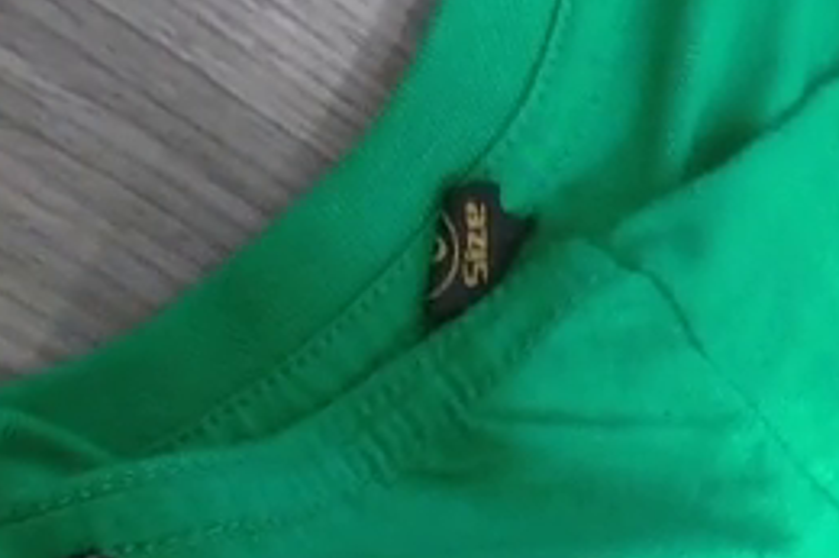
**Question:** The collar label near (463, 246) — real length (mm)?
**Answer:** I'd guess 18mm.

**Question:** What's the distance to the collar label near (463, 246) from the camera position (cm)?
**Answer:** About 15.8cm from the camera.

